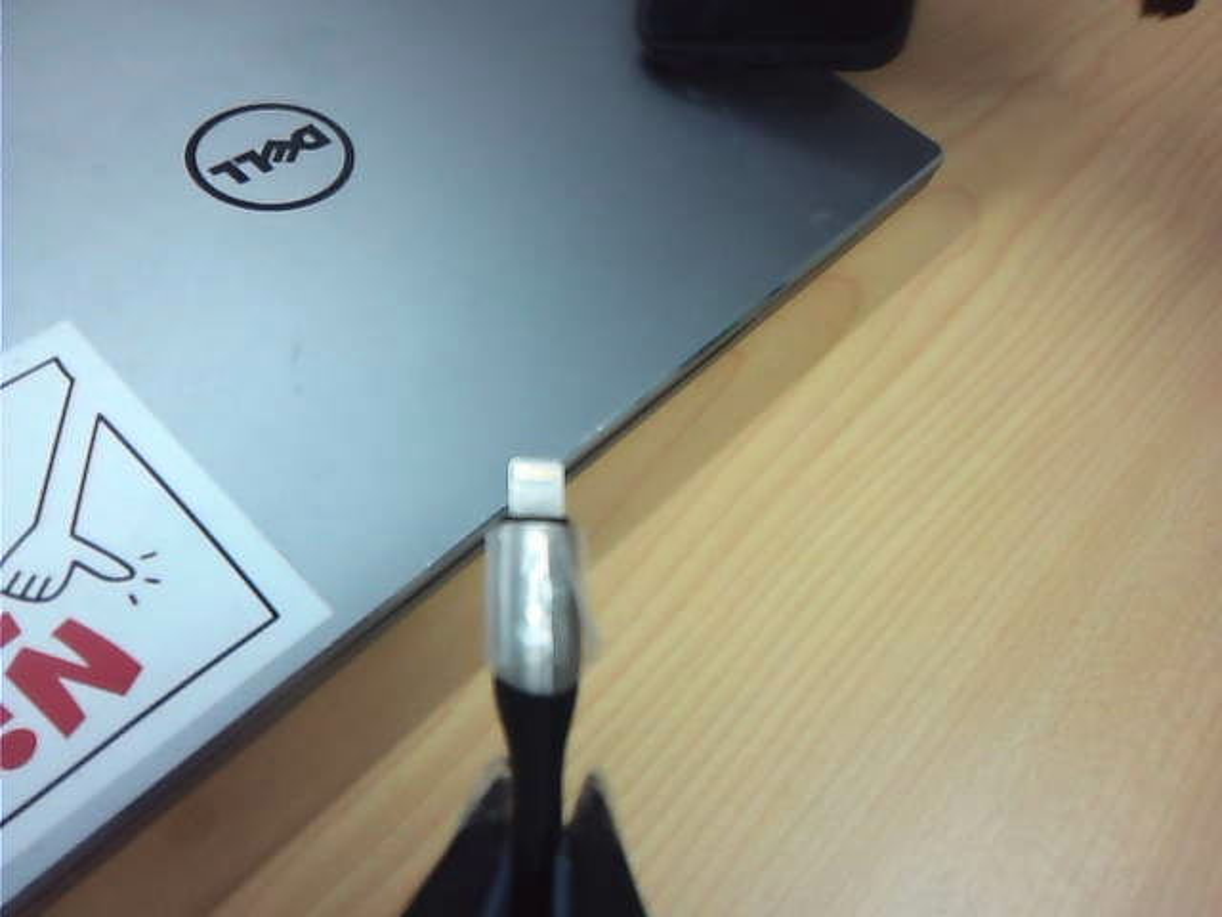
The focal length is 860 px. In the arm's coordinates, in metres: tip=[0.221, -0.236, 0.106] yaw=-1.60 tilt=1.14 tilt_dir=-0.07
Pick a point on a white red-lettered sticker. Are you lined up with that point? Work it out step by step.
White red-lettered sticker: at (98, 591)
Going straight down, the gripper lands at: (542, 808)
Error right in the picture ≈ -0.082 m
Error up in the picture ≈ 0.047 m
Picture right, in the arm's axes = (cos(yaw), sin(yaw)) = (cos(-1.60), sin(-1.60)) = (-0.029, -1.000)
Picture up, in the arm's axes = (-sin(yaw), cos(yaw)) = (1.000, -0.029)
Move = error right × picture right + error up × picture up = -0.082 × (-0.029, -1.000) + 0.047 × (1.000, -0.029) = (0.049, 0.081) m
New position = tip + move = (0.221, -0.236) + (0.049, 0.081) = (0.270, -0.155) m
Distance to move = √(0.049² + 0.081²) = 0.095 m
Lined up (within 0.02 m)? 0.095 ≥ 0.02, so no
